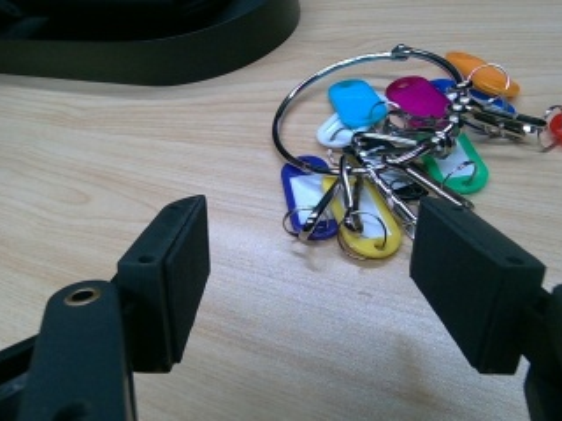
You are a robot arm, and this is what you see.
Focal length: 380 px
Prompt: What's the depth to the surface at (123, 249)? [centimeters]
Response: 16.1

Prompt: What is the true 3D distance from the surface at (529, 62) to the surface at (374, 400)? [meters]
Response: 0.191

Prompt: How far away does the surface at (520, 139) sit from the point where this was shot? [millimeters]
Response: 165

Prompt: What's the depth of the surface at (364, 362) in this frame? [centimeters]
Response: 11.7

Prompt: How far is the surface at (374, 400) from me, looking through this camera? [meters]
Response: 0.110

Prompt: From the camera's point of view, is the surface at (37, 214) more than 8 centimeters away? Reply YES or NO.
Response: YES

